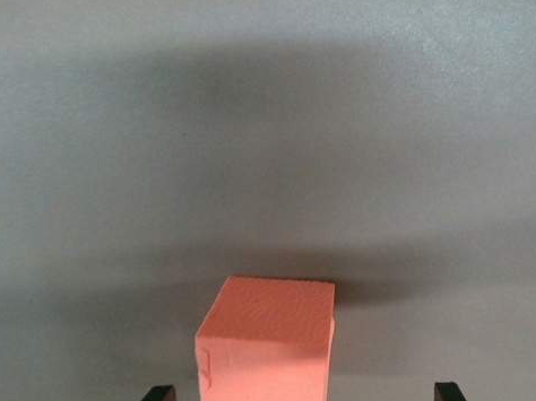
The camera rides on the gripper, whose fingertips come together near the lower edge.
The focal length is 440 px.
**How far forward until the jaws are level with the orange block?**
0.039 m

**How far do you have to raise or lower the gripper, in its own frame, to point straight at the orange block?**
up 0.005 m

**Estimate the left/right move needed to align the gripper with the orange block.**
left 0.022 m

